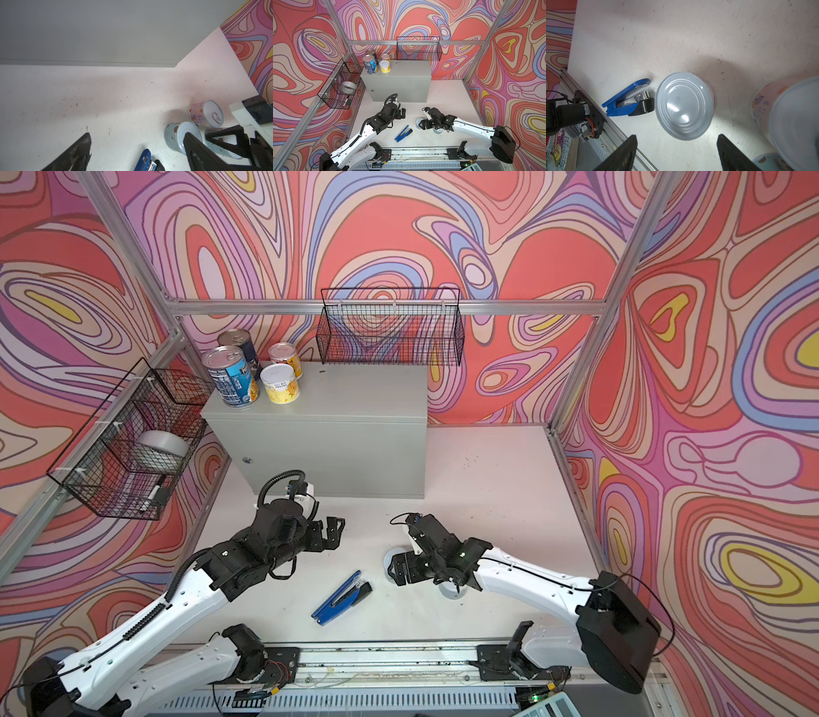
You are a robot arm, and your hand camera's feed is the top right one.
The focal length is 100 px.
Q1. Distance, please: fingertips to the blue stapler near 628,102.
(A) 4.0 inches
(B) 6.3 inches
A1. (B)

